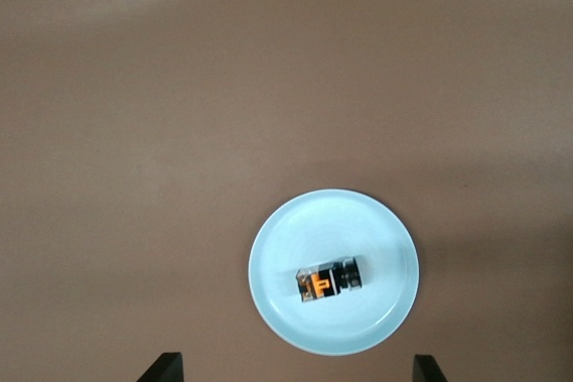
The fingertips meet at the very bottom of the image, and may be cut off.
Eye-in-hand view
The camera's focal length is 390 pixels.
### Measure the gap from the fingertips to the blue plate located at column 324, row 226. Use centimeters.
27cm

